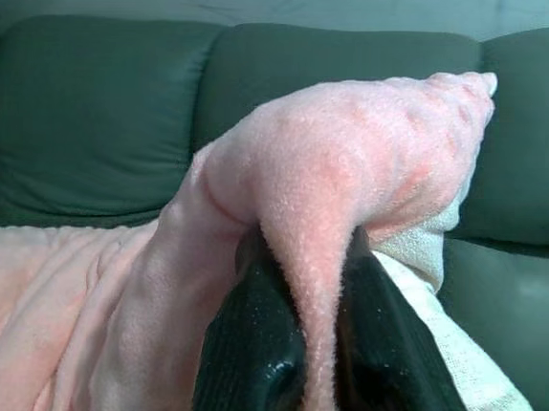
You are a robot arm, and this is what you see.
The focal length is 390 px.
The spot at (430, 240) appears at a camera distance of 134 mm.
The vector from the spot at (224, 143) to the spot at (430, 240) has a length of 79 mm.
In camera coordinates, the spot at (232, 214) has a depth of 99 mm.
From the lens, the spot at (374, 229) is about 109 mm away.
